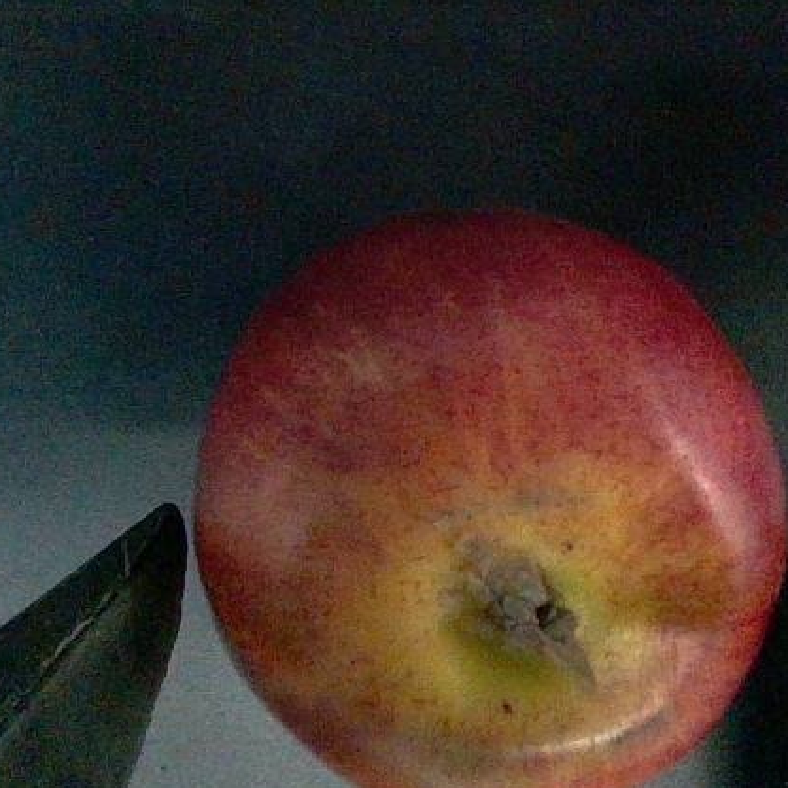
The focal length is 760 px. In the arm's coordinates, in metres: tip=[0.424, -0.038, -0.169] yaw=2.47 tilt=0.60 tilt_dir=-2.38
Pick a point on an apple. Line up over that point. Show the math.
Apple: at (488, 513)
Where the gripper would land: (492, 537)
Gap right in the picture ≈ -0.006 m
Gap up in the picture ≈ 0.008 m
Picture right, in the arm's axes = (cos(yaw), sin(yaw)) = (cos(2.47), sin(2.47)) = (-0.783, 0.622)
Picture up, in the arm's axes = (-sin(yaw), cos(yaw)) = (-0.622, -0.783)
Move = gap right × picture right + gap up × picture up = -0.006 × (-0.783, 0.622) + 0.008 × (-0.622, -0.783) = (0.000, -0.010) m
Goal = tip + move = (0.424, -0.038) + (0.000, -0.010) = (0.424, -0.048) m
Length of the move = √(0.000² + (-0.010)²) = 0.010 m
Lined up before the move (within 0.02 m)? 0.010 < 0.02, so yes
